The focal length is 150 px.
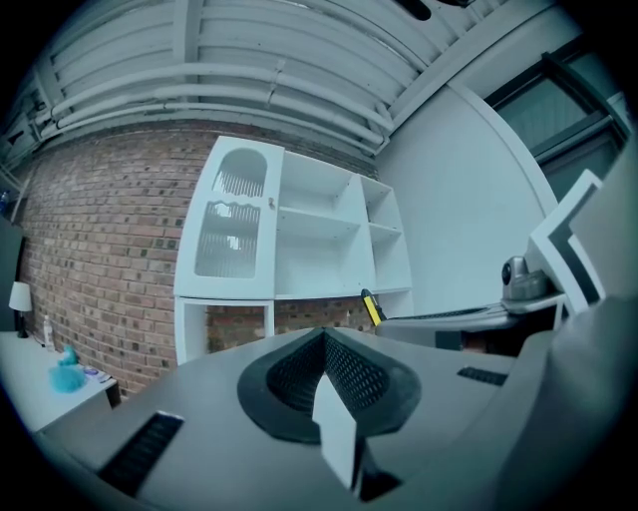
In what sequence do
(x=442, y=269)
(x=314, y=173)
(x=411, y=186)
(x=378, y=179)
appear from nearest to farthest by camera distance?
(x=314, y=173), (x=442, y=269), (x=411, y=186), (x=378, y=179)

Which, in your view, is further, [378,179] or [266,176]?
[378,179]

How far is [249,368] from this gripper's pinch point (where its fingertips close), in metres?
0.071

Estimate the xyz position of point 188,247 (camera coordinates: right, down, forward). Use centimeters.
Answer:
(-38.9, -1.9, 36.1)

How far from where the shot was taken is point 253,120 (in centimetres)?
92.0

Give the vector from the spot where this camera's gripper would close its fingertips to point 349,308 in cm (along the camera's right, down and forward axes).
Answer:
(16.6, 28.9, 78.5)

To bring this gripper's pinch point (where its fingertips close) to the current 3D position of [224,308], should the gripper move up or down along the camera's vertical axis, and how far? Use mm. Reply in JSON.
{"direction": "down", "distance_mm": 206}

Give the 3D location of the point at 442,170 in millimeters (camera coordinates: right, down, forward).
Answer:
(884, -612, 848)

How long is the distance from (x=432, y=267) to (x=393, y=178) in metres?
0.886

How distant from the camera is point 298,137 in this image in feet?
3.604

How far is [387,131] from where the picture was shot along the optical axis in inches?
44.68

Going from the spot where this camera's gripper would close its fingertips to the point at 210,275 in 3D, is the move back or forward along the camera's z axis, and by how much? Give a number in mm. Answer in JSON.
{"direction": "forward", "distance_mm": 268}

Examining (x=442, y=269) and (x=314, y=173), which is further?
(x=442, y=269)

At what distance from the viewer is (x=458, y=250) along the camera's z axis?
2.561 ft

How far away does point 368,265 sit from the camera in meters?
0.637

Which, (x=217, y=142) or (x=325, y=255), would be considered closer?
(x=217, y=142)

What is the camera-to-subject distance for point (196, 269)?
1.188ft

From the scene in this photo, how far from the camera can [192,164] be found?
685 mm

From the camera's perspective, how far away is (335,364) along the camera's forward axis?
8.3 cm

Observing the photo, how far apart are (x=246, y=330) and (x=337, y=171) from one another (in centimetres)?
92.8

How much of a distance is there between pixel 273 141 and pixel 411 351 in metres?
1.358

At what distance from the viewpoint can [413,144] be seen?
103.9 cm

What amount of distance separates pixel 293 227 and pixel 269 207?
192mm

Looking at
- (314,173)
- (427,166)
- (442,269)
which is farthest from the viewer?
(427,166)

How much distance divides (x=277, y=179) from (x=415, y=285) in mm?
1157

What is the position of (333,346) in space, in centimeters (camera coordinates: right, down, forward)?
(0.8, 5.9, 8.7)

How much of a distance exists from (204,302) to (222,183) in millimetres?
403
